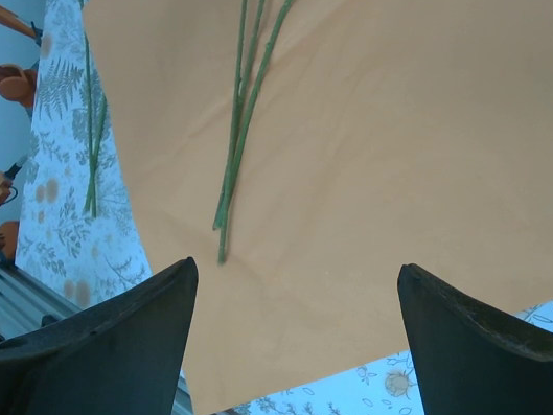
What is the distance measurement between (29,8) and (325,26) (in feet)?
2.08

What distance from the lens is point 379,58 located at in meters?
0.33

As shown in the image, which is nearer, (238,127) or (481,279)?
(481,279)

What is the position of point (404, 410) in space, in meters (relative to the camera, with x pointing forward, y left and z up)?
(0.298, -0.096, -0.152)

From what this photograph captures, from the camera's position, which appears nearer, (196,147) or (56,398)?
(56,398)

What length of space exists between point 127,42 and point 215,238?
30.3cm

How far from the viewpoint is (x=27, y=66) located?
0.76 meters

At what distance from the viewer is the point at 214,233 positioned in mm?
430

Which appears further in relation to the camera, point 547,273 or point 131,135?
point 131,135

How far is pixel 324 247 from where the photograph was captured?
1.140 ft

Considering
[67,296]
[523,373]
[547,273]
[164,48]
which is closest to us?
[523,373]

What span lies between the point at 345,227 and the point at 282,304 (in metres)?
0.10

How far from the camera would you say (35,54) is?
76.1cm

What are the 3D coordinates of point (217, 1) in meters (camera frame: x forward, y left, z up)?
(0.443, 0.062, 0.218)

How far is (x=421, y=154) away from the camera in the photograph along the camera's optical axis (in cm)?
30.0

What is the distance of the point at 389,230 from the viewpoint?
12.31 inches

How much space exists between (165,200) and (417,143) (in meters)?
0.30

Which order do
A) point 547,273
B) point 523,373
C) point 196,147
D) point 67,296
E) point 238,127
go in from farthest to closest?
point 67,296
point 196,147
point 238,127
point 547,273
point 523,373

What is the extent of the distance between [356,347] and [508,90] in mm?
219

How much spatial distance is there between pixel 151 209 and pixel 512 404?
0.47m

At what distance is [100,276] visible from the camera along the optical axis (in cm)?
56.2

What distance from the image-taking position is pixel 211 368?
42.4 centimetres

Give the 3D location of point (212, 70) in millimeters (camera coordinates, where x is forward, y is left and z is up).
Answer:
(444, 67, 145)
